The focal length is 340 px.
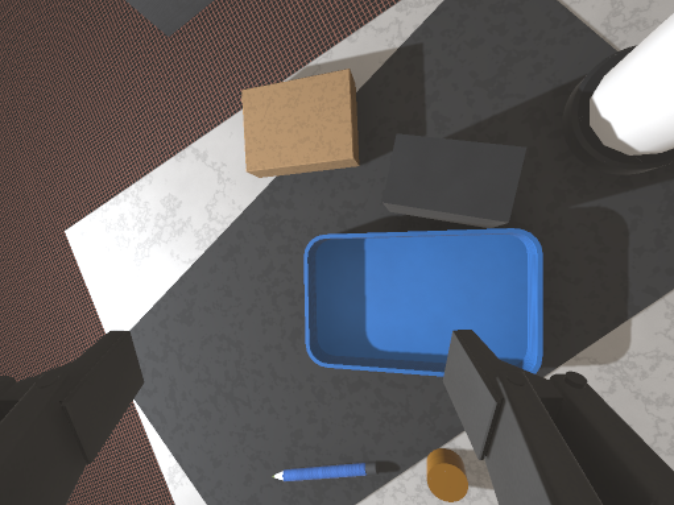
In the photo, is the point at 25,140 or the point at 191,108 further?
the point at 25,140

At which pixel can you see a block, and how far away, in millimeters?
(453, 179), 242 millimeters

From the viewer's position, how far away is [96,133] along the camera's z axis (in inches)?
59.89

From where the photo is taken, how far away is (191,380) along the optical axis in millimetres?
366

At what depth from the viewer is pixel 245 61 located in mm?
1344

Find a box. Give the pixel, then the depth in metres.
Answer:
(301,125), 0.304 metres

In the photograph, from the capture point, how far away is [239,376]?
0.352 meters

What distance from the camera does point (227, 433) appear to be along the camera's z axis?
0.356 m

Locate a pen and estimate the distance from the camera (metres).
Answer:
(329, 472), 0.319 metres

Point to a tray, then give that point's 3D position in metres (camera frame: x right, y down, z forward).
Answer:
(422, 298), at (0.077, 0.043, 0.305)

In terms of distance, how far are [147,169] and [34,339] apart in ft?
3.506

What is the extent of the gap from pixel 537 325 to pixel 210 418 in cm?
33.6

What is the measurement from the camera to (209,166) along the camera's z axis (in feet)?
1.185

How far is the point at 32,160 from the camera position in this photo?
1.617 m

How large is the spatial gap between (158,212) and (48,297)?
1.750 meters

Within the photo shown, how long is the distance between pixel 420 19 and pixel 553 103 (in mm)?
136

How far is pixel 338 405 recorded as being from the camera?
0.327 m

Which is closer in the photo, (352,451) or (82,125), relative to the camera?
(352,451)

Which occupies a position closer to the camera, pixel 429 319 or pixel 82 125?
pixel 429 319

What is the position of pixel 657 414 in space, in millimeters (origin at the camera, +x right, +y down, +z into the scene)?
(251, 128, 268)

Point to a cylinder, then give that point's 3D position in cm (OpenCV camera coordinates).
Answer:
(446, 475), at (9.2, 19.0, 28.2)

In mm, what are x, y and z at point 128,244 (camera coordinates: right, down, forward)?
(-245, -8, 387)
